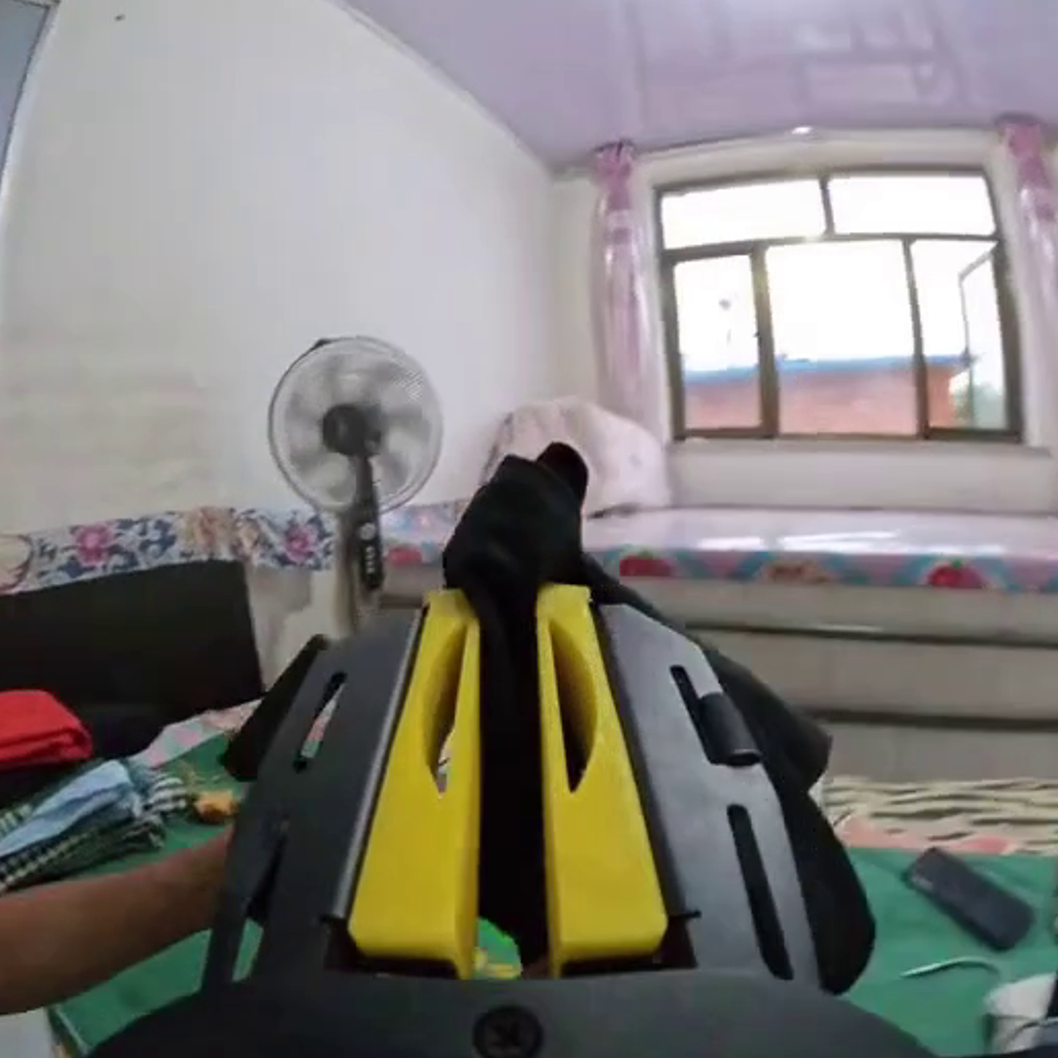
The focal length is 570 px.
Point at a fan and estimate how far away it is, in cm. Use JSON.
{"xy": [353, 431], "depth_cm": 144.7}
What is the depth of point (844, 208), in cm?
282.1
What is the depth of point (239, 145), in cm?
157.1
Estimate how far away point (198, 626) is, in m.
1.45
